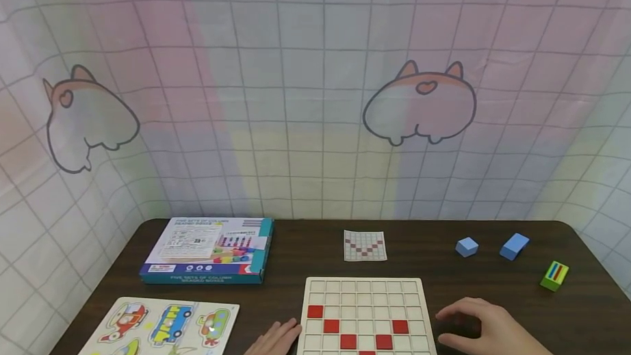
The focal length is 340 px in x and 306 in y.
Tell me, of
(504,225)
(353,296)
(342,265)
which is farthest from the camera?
(504,225)

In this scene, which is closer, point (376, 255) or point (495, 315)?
point (495, 315)

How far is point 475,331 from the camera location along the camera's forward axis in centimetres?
53.1

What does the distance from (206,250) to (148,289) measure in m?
0.126

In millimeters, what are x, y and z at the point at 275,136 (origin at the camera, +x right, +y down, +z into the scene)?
(-76, -88, 681)

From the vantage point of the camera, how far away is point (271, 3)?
20.83 inches

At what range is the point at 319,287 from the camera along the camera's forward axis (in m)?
0.639

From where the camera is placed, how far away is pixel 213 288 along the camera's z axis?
0.660 m

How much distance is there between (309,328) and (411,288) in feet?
0.680

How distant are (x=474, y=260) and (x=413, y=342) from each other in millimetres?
252

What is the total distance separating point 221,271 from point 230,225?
136 millimetres

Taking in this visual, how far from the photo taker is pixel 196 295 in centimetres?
64.5

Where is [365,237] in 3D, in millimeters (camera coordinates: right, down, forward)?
(112, 152, 753)

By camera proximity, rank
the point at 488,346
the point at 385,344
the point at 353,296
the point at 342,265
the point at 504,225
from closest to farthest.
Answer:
1. the point at 488,346
2. the point at 385,344
3. the point at 353,296
4. the point at 342,265
5. the point at 504,225

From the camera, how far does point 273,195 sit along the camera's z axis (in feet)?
2.579

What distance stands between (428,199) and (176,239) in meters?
0.555

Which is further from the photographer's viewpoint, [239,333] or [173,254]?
[173,254]

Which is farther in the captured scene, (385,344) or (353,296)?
(353,296)

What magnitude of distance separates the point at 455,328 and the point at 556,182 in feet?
1.399

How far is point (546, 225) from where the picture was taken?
775 mm

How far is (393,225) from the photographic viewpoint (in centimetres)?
78.8

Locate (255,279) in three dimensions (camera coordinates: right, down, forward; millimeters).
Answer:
(-112, 216, 649)

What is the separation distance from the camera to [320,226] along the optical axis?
30.99 inches
